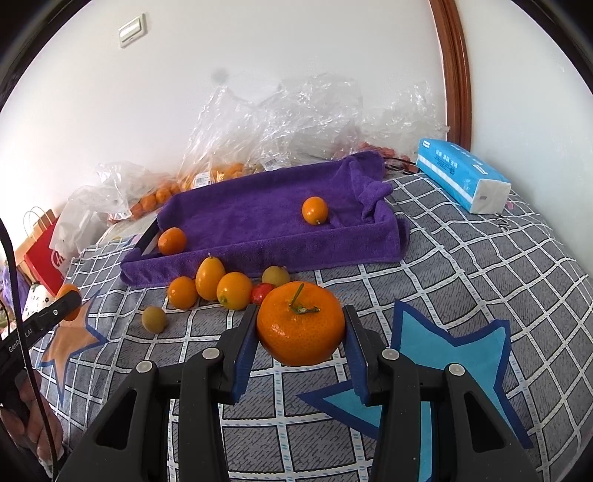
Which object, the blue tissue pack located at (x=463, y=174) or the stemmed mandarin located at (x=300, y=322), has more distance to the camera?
the blue tissue pack
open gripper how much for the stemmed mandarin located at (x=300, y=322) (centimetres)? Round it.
4 cm
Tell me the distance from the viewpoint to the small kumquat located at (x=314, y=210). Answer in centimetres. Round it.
26 cm
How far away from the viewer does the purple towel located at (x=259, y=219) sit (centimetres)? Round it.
31 cm
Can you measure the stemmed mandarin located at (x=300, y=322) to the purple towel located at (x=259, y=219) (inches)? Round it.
9 in
